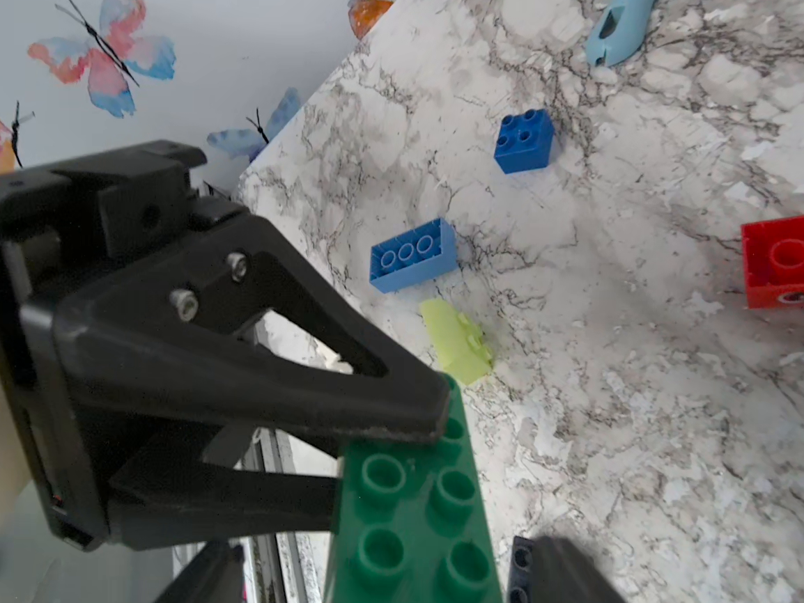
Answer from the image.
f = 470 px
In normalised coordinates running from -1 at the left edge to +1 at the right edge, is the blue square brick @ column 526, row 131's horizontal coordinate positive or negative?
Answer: positive
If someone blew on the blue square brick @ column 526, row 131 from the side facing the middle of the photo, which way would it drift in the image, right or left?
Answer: right
